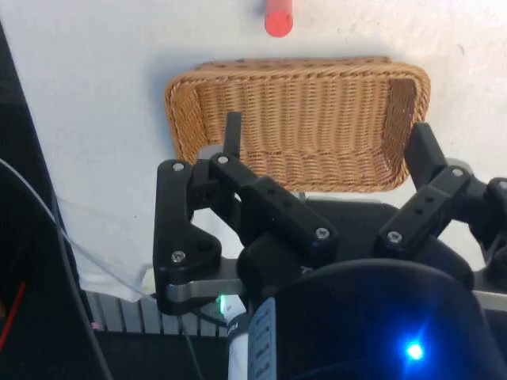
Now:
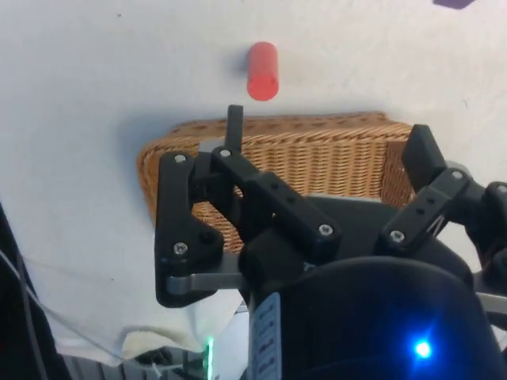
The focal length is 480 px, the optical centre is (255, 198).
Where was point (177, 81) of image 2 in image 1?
[201, 22]
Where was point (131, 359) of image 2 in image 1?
[150, 295]
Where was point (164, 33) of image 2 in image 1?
out of view
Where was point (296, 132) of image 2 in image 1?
[308, 68]
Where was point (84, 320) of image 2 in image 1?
[108, 255]
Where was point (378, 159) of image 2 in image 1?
[381, 102]
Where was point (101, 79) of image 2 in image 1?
[134, 19]
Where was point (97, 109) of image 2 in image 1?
[128, 48]
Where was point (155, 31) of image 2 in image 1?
out of view
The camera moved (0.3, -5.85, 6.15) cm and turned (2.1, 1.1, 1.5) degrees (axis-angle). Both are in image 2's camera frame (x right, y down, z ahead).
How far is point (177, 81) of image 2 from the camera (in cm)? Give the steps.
In image 1: (201, 22)
Lens distortion: small
Corrected for the turn = (201, 22) rotated by (-2.1, -1.1, -1.5) degrees = (188, 43)
Parallax in y = 43 − 81 = -38 px
Pixels from centre = 43 − 198 = -155 px
Depth = (focal length × move down − pixels from centre × move ahead) ÷ parallax = (480 × (-5.85) − (-155) × 6.15) ÷ (-38) = (-2808 − (-953.25)) ÷ (-38) = -1854.75 ÷ (-38) = 48.8 cm
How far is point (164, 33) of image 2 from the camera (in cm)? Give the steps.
In image 1: out of view, so can't triangulate
Estimated depth ≈ 46.0 cm
